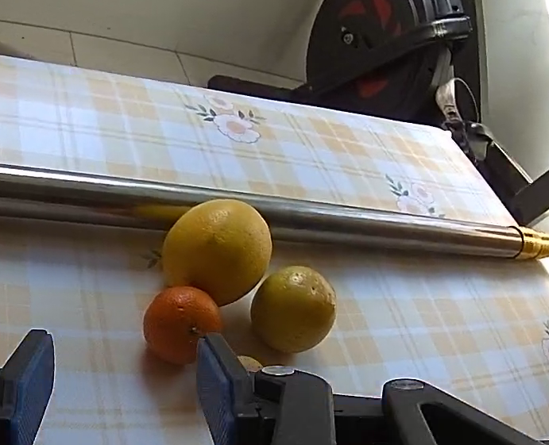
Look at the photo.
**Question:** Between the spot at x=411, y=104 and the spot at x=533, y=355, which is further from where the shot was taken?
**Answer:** spot at x=411, y=104

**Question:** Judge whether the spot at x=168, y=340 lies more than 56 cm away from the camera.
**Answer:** no

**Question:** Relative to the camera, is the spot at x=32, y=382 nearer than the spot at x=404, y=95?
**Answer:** yes

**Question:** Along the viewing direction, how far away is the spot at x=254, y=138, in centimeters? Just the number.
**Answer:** 47.3

